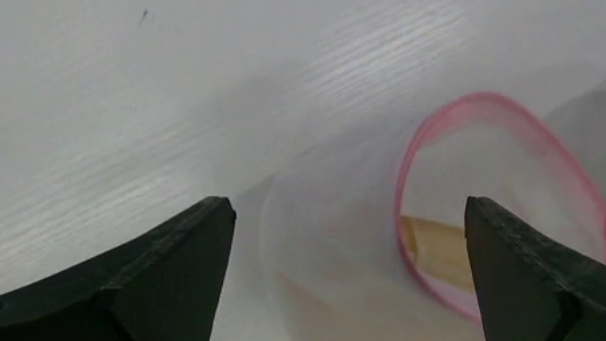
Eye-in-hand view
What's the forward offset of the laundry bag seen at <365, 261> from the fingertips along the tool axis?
55 mm.
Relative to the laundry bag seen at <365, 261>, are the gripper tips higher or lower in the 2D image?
Higher.
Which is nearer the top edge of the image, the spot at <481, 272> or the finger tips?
The finger tips.
